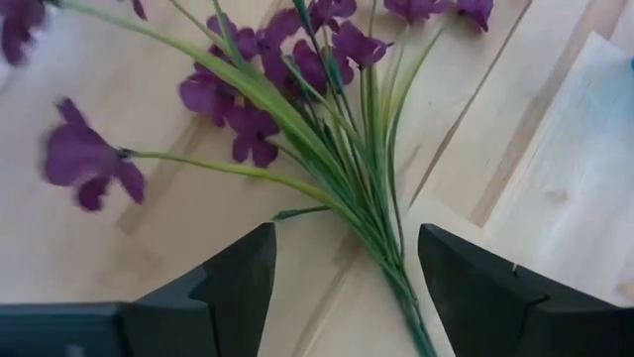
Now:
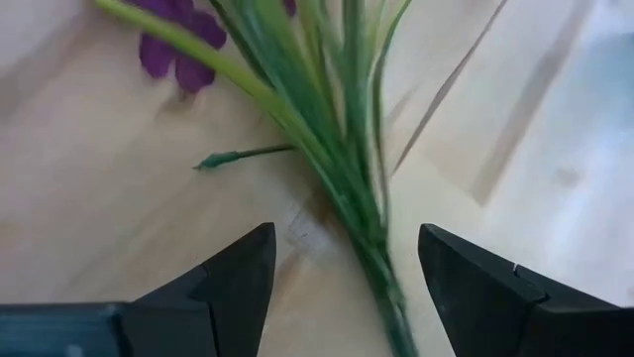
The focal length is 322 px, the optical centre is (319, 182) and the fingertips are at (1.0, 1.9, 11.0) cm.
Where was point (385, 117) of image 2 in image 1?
[398, 171]
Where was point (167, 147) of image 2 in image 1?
[250, 205]
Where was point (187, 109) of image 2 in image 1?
[261, 180]
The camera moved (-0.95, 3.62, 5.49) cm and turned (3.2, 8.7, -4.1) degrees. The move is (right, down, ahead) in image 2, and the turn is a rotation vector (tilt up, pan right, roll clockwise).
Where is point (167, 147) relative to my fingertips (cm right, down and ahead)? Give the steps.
In image 1: (250, 205)
Lens distortion: small
Without the rotation = (250, 205) rotated by (-3.2, -8.7, 4.1) degrees = (194, 218)
Disparity in y = 218 - 147 = 71 px
Pixels from centre = 218 - 182 = 36 px
Depth = (focal length * move down - pixels from centre * move ahead) / disparity = (322 * 3.62 - 36 * 5.49) / 71 = (1165.64 - 197.64) / 71 = 968 / 71 = 13.6 cm
Right of the camera = (x - centre x) * depth / focal length = (167 - 319) * 13.6 / 322 = -6.4 cm
Down from the camera = (y - centre y) * depth / focal length = (147 - 182) * 13.6 / 322 = -1.5 cm
Offset = (right, down, depth) - fingertips = (-6.4, -1.5, 13.6) - (1.0, 1.9, 11.0) = (-7.4, -3.4, 2.6) cm
Is that point where the fingertips would close? no
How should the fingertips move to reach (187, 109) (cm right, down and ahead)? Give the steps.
In image 1: (261, 180)
Lens distortion: small
Without the rotation = (261, 180) rotated by (-3.2, -8.7, 4.1) degrees = (208, 192)
Disparity in y = 192 - 109 = 83 px
Pixels from centre = 192 - 182 = 10 px
Depth = (focal length * move down - pixels from centre * move ahead) / disparity = (322 * 3.62 - 10 * 5.49) / 83 = (1165.64 - 54.9) / 83 = 1110.74 / 83 = 13.4 cm
Right of the camera = (x - centre x) * depth / focal length = (187 - 319) * 13.4 / 322 = -5.5 cm
Down from the camera = (y - centre y) * depth / focal length = (109 - 182) * 13.4 / 322 = -3.0 cm
Offset = (right, down, depth) - fingertips = (-5.5, -3.0, 13.4) - (1.0, 1.9, 11.0) = (-6.5, -4.9, 2.4) cm
Is that point where the fingertips would close? no
